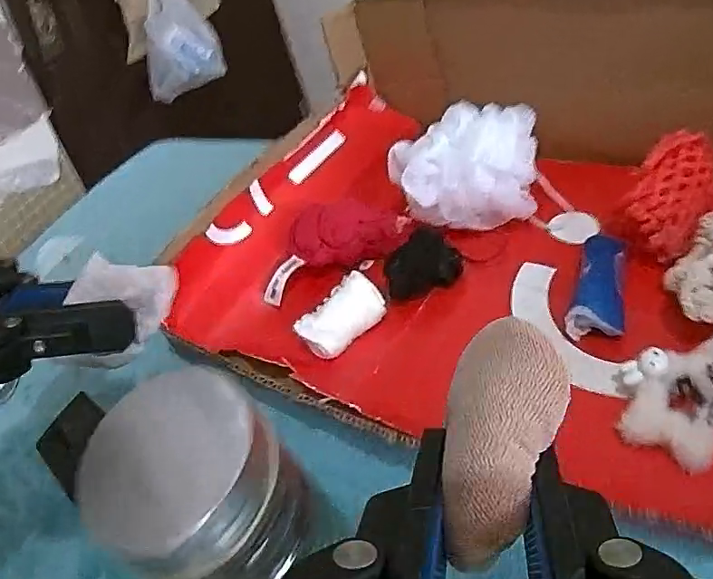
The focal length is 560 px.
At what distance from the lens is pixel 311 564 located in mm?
77

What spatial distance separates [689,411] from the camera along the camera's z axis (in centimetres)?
20.1

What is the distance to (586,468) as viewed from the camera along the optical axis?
212 mm

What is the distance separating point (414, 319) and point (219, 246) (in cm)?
14.7

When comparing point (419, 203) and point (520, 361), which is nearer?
point (520, 361)

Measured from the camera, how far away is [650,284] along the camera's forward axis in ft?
0.904

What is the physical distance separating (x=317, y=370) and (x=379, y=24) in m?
0.276

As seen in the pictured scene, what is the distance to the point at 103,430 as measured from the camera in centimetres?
14.4

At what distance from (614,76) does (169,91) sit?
1.339 meters

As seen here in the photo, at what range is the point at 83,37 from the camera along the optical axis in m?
1.212

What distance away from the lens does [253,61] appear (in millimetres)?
1660

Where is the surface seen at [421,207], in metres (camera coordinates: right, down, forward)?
(0.039, -0.050, 0.334)

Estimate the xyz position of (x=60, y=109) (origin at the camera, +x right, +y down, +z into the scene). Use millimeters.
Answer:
(-770, -442, 1219)

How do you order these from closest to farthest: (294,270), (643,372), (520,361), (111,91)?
(520,361)
(643,372)
(294,270)
(111,91)

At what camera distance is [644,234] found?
0.280m

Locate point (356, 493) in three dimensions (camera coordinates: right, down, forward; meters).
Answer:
(-0.003, 0.094, 0.249)

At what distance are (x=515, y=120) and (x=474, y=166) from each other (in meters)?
0.046

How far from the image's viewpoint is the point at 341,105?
42.9cm

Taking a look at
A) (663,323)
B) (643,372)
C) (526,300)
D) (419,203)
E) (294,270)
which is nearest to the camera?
(643,372)

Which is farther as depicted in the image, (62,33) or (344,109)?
(62,33)

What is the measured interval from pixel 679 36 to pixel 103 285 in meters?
0.333

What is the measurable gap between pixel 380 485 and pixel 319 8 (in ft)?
5.393

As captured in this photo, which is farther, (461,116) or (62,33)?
(62,33)
